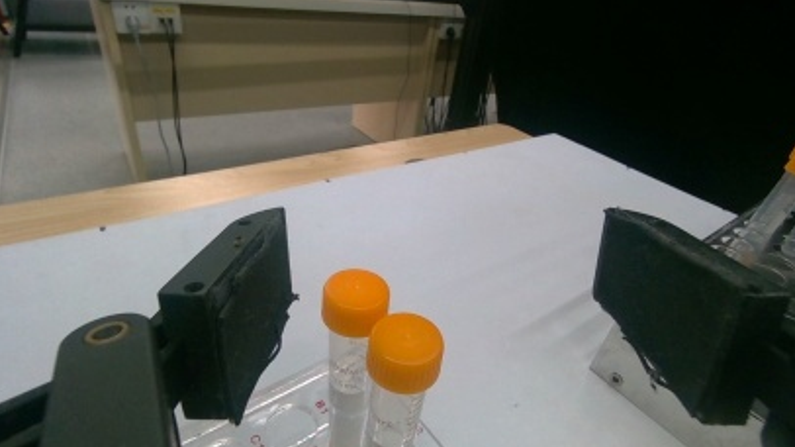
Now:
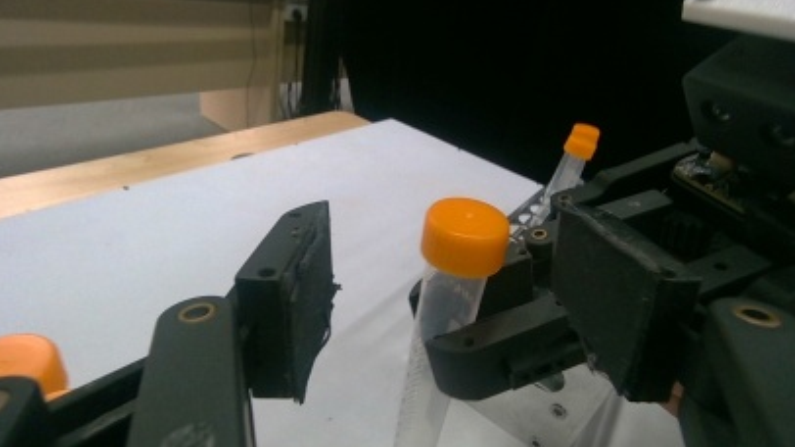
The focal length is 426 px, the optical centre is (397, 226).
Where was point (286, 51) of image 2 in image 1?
[436, 68]
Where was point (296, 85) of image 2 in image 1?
[443, 99]
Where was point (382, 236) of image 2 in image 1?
[554, 245]
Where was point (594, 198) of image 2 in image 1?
moved
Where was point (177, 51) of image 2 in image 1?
[343, 68]
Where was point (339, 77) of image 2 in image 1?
[487, 92]
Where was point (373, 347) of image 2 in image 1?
[553, 348]
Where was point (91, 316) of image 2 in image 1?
[313, 282]
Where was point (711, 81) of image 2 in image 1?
out of view
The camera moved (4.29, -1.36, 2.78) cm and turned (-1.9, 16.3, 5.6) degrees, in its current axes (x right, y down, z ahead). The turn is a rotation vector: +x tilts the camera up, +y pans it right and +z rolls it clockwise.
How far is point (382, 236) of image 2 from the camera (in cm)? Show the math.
Same point in image 1: (554, 245)
Lens distortion: small
Corrected for the turn = (554, 245) rotated by (1.9, -16.3, -5.6) degrees = (427, 221)
Parallax in x = 427 - 382 = 45 px
Pixels from centre = 427 - 397 = 30 px
Depth = (focal length · move right - pixels from centre · move ahead) / parallax = (426 · 4.29 - 30 · 2.78) / 45 = (1827.54 - 83.4) / 45 = 1744.14 / 45 = 38.8 cm
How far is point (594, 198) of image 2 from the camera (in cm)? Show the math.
Same point in image 1: it moved, so can't triangulate
Depth ≈ 15.1 cm
